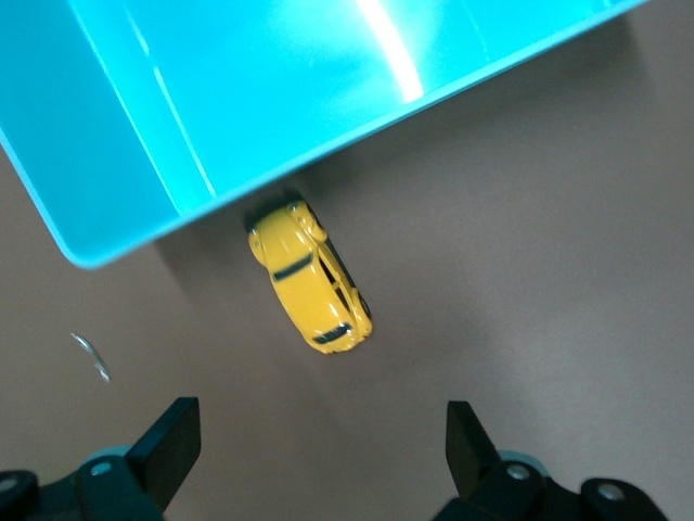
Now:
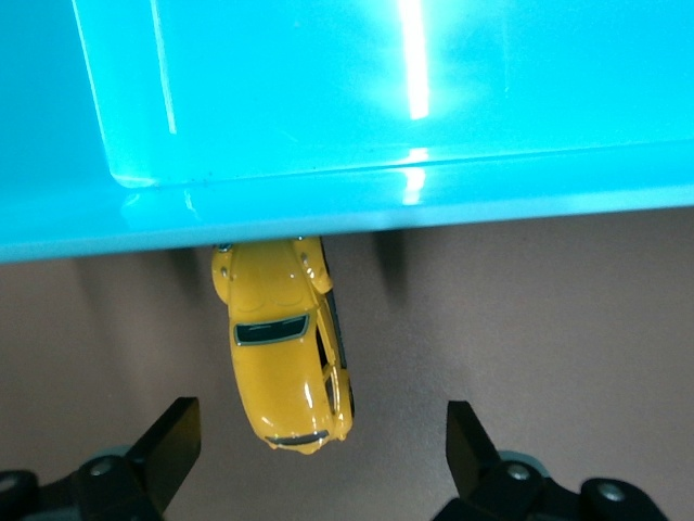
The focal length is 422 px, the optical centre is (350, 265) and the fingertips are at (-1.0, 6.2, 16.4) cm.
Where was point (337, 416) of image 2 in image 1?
[354, 315]
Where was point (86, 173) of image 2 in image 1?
[155, 202]
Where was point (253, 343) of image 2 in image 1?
[284, 278]
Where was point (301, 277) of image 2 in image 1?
[302, 232]
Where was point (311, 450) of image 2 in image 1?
[348, 346]
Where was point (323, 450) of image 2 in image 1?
[360, 349]
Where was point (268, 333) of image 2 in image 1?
[291, 271]
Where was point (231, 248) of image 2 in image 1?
[256, 227]
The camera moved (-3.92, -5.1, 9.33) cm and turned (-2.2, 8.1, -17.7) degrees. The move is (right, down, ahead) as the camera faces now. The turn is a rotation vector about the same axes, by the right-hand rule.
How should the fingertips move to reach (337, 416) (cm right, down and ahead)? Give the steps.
In image 1: (354, 315)
Lens distortion: small
Corrected for the turn = (354, 315) rotated by (2.2, -8.1, 17.7) degrees = (282, 289)
Disparity in y = 289 − 416 = -127 px
Pixels from centre = 289 − 265 = 24 px
Depth = (focal length × move down − pixels from centre × move ahead) ÷ disparity = (422 × (-5.1) − 24 × 9.33) ÷ (-127) = (-2152.2 − 223.92) ÷ (-127) = -2376.12 ÷ (-127) = 18.7 cm
Right of the camera = (x − centre x) × depth ÷ focal length = (337 − 350) × 18.7 ÷ 422 = -0.6 cm
Down from the camera = (y − centre y) × depth ÷ focal length = (416 − 265) × 18.7 ÷ 422 = 6.7 cm
Offset = (right, down, depth) − fingertips = (-0.6, 6.7, 18.7) − (-1.0, 6.2, 16.4) = (0.4, 0.5, 2.3) cm
Between the fingers? no
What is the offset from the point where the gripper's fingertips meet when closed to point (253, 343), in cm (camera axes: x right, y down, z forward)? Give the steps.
In image 1: (284, 278)
Lens distortion: small
Corrected for the turn = (284, 278) rotated by (2.2, -8.1, 17.7) degrees = (224, 231)
Disparity in y = 231 − 343 = -112 px
Pixels from centre = 231 − 265 = -34 px
Depth = (focal length × move down − pixels from centre × move ahead) ÷ disparity = (422 × (-5.1) − (-34) × 9.33) ÷ (-112) = (-2152.2 − (-317.22)) ÷ (-112) = -1834.98 ÷ (-112) = 16.4 cm
Right of the camera = (x − centre x) × depth ÷ focal length = (253 − 350) × 16.4 ÷ 422 = -3.8 cm
Down from the camera = (y − centre y) × depth ÷ focal length = (343 − 265) × 16.4 ÷ 422 = 3.0 cm
Offset = (right, down, depth) − fingertips = (-3.8, 3.0, 16.4) − (-1.0, 6.2, 16.4) = (-2.8, -3.2, 0.0) cm
Between the fingers? no
